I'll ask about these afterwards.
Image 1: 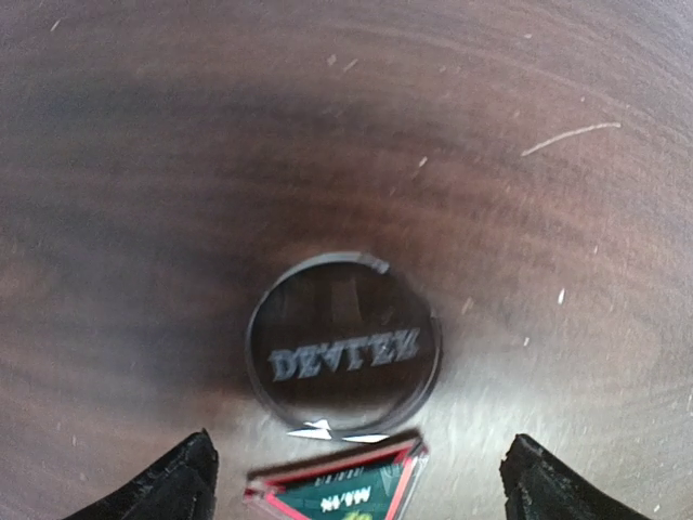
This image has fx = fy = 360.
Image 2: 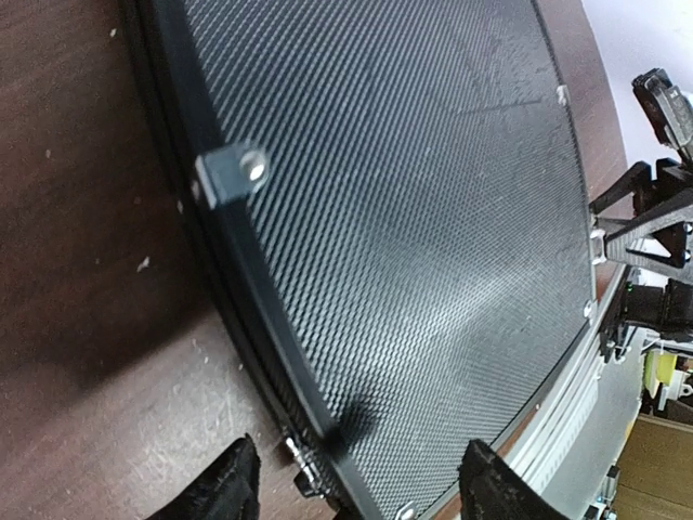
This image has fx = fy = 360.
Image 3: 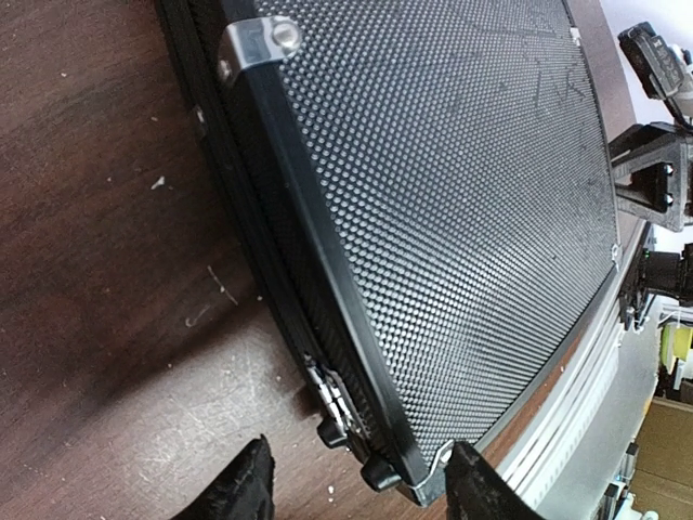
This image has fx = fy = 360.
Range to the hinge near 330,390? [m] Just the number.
0.113
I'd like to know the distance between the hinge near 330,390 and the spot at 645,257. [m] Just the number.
0.514
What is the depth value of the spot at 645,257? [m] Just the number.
0.404
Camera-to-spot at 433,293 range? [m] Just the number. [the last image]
0.100
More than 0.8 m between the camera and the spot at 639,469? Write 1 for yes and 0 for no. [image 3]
1
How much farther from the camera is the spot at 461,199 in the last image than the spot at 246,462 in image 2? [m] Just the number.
0.020
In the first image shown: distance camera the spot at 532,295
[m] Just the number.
0.120
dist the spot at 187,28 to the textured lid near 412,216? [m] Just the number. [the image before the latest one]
0.079
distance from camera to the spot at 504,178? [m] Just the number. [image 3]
0.115
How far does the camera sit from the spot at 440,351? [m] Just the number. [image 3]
0.103
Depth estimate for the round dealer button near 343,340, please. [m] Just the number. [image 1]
0.116
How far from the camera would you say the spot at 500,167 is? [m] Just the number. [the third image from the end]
0.114
